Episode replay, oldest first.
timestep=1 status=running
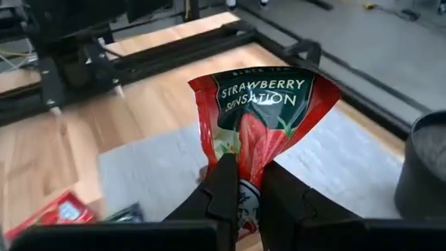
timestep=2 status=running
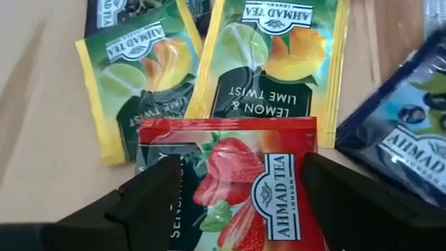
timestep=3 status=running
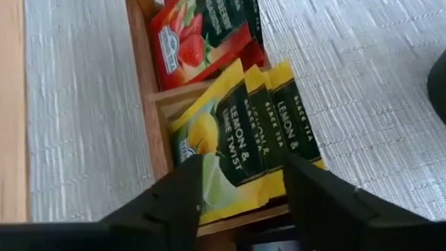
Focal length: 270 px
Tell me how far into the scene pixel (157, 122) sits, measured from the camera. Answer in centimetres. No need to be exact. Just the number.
15
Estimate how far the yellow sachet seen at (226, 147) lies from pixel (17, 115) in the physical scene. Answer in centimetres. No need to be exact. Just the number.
18
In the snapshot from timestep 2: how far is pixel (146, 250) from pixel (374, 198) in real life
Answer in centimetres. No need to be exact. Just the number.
6
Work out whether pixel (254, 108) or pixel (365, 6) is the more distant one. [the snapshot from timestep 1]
pixel (365, 6)
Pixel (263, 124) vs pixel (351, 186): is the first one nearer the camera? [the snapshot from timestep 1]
yes
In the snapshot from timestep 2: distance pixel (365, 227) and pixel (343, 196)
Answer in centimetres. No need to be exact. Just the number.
1
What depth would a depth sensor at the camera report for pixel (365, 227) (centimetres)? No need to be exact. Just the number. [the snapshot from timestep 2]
7
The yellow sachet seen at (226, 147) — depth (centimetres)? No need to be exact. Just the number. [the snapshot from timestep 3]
14
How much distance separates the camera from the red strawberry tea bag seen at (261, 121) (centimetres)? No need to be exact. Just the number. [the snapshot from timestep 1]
10
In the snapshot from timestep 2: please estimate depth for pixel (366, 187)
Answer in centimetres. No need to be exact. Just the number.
7
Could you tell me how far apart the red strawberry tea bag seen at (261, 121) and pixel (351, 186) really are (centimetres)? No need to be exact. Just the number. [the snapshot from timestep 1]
28
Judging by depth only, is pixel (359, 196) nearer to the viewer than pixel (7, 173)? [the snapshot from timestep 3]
yes
